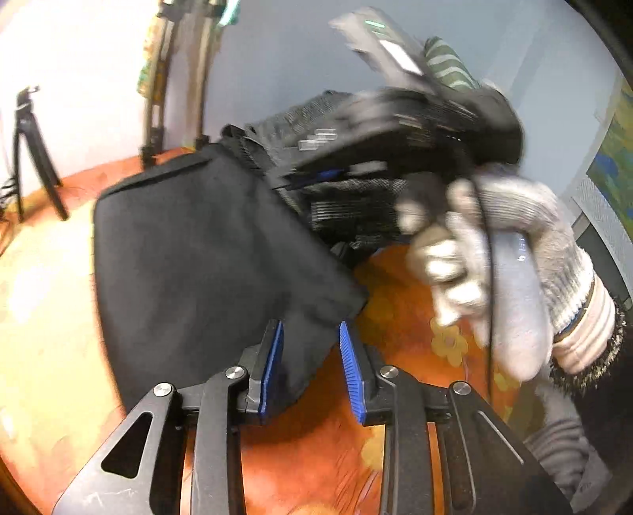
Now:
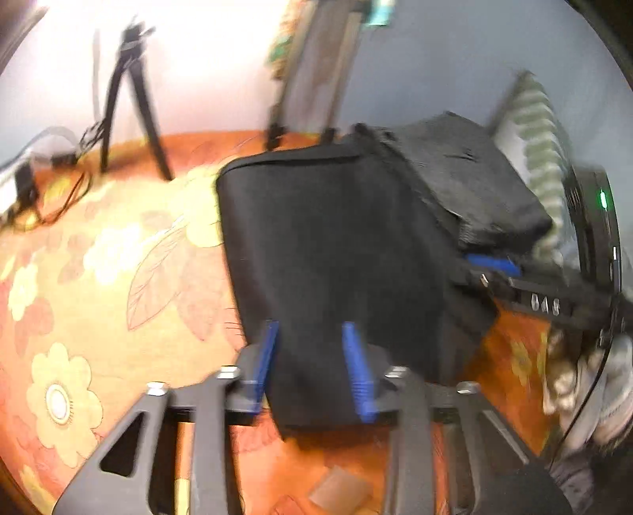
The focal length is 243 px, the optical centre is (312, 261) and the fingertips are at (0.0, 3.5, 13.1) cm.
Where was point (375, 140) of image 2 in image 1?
[240, 138]
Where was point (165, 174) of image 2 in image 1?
[63, 213]
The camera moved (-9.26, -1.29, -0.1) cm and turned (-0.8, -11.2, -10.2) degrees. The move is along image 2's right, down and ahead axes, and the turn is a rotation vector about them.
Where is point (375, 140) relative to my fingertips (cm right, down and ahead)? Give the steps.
In image 1: (240, 138)
Lens distortion: too large to triangulate
Estimated depth: about 28.7 cm
Right of the camera: about 8.4 cm
Down from the camera: about -15.9 cm
From the fingertips = (right, down, depth) - fingertips = (8.4, -15.9, 28.7) - (0.0, 3.5, 13.1) = (8.4, -19.4, 15.6) cm
Between the fingers? no
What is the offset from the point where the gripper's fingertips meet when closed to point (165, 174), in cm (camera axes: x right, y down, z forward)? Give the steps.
In image 1: (63, 213)
Lens distortion: too large to triangulate
Estimated depth: about 24.0 cm
Right of the camera: about -17.6 cm
Down from the camera: about -10.4 cm
From the fingertips = (right, down, depth) - fingertips = (-17.6, -10.4, 24.0) - (0.0, 3.5, 13.1) = (-17.6, -13.9, 10.9) cm
Between the fingers? no
